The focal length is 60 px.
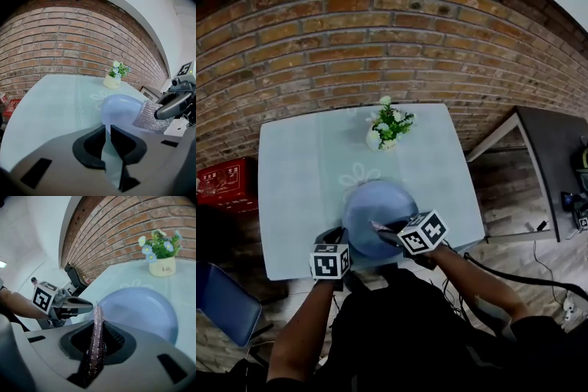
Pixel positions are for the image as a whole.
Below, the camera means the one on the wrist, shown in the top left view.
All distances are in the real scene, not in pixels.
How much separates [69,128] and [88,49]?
1.611 feet

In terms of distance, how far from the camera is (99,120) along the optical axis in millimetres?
165

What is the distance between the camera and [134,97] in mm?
338

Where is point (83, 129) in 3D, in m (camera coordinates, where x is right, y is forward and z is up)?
(-0.039, 0.136, -0.078)

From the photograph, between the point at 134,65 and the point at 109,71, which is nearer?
the point at 109,71

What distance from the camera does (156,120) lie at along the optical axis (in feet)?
0.290

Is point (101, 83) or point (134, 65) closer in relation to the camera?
point (101, 83)

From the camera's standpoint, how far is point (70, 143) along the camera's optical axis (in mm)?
103

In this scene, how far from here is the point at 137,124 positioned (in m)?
0.113

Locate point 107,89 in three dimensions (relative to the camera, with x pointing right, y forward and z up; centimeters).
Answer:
(5.9, 34.5, 5.1)

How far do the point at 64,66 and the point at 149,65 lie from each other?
42.83 inches

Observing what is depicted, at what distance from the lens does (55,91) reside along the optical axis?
236 mm

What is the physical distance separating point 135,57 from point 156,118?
70.8cm

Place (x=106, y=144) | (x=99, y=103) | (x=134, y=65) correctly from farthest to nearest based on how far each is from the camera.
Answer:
(x=134, y=65) → (x=99, y=103) → (x=106, y=144)

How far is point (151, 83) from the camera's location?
90.5 cm

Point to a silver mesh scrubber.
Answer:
(152,116)

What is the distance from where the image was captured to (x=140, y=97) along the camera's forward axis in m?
0.361

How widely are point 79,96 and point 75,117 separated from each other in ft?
0.335
